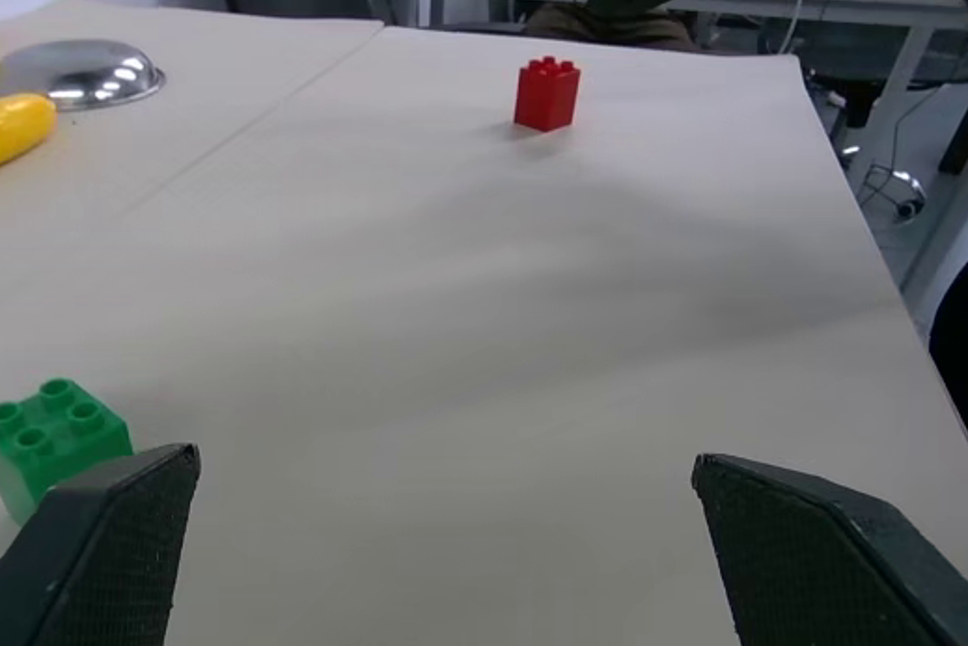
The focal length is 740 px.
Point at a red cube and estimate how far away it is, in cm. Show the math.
Position in the image: (549, 84)
Edges: (519, 90), (574, 98)
Size in the image = √((574 - 519)² + (98 - 90)²) = 56 px
Physical size ≈ 4.0 cm
Distance = focal length × physical size / size in the image = 740 × 4.0 / 56 = 52.9 cm
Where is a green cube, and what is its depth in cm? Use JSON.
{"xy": [51, 435], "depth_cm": 21.0}
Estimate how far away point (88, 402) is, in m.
0.217
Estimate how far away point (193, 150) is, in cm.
49.6
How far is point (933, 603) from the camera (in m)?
0.063
